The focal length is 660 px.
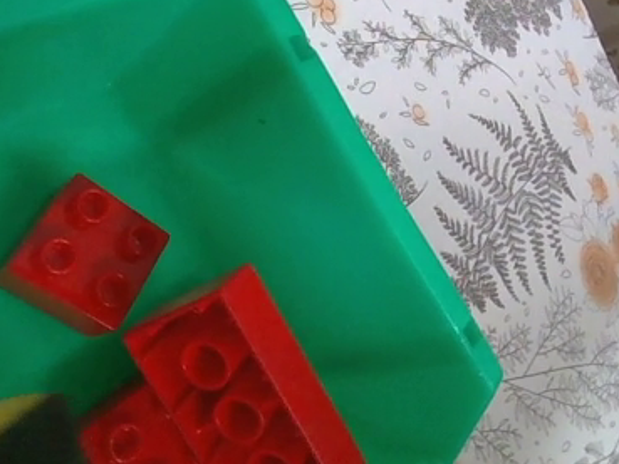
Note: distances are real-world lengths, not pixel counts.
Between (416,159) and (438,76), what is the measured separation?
0.174 ft

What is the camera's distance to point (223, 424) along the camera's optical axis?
0.169 metres

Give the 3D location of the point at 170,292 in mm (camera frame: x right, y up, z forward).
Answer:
(-43, -19, 211)

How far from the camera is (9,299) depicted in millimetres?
183

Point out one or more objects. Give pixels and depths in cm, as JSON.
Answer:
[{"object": "green bin", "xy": [74, 66], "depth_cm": 16.5}]

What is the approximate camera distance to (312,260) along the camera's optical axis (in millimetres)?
192

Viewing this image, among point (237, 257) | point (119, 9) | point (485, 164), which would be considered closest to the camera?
point (119, 9)

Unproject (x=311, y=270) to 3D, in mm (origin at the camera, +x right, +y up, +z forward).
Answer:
(1, -11, 195)

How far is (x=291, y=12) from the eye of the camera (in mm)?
161

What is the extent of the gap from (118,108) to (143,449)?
10.3 cm

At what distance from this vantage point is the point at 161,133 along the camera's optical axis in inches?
8.13

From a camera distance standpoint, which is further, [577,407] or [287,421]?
[577,407]

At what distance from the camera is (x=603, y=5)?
50.3 cm

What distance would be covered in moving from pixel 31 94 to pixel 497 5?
0.288 metres

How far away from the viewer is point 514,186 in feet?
1.120

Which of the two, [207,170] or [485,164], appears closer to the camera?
[207,170]

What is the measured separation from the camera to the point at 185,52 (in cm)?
17.8

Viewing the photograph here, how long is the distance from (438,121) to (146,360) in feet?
0.648
